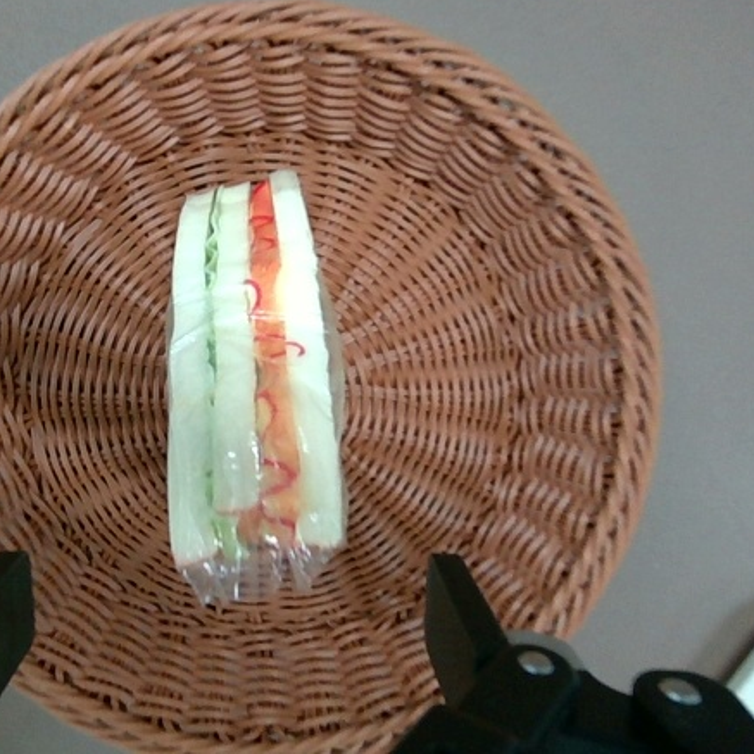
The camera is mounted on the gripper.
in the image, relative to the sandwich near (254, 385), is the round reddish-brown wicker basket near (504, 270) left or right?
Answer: right
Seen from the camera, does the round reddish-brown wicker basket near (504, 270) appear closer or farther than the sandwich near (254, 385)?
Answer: farther
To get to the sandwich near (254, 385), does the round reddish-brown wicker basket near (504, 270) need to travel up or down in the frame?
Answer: down
